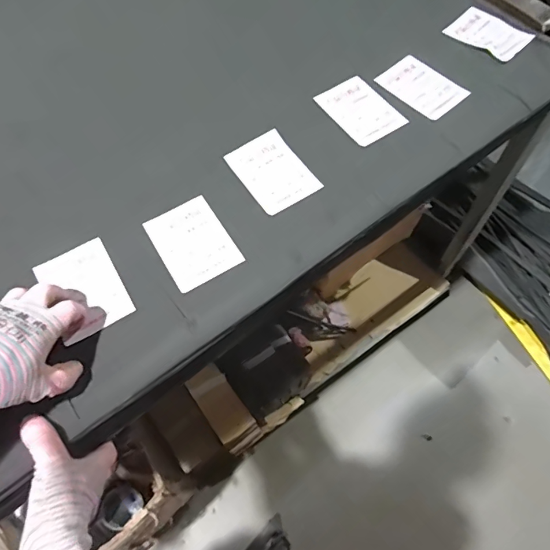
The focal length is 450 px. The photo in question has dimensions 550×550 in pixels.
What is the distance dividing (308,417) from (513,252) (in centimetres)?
78.5

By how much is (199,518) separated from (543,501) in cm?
81.9

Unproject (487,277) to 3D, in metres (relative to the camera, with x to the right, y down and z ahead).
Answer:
(0.611, 0.007, 1.285)

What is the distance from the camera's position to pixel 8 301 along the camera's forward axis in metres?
0.41

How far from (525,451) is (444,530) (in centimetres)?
28.1

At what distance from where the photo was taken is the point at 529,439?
1118 mm

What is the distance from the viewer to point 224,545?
1102 millimetres

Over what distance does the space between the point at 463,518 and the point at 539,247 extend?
0.85 meters

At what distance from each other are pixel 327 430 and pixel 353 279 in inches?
17.04

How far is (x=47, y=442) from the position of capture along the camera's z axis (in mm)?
396

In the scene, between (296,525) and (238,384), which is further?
(296,525)

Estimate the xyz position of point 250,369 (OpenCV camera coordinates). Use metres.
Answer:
(-0.053, 0.209, 0.987)

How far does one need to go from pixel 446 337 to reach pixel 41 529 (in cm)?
120.8

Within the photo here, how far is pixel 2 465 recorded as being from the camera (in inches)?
15.59

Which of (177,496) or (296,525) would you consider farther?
(296,525)

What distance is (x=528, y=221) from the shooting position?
55.72 inches

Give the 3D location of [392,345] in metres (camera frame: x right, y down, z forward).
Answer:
(0.355, 0.213, 1.349)

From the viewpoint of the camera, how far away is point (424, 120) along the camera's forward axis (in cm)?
57.9

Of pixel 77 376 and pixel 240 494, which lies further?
pixel 240 494

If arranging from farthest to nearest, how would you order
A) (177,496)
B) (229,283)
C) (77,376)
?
(177,496)
(229,283)
(77,376)

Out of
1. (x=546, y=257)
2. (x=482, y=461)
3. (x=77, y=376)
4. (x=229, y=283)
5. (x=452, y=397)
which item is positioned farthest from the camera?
(x=546, y=257)

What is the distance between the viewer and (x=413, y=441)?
1.22m

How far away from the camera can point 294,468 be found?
1.23 metres
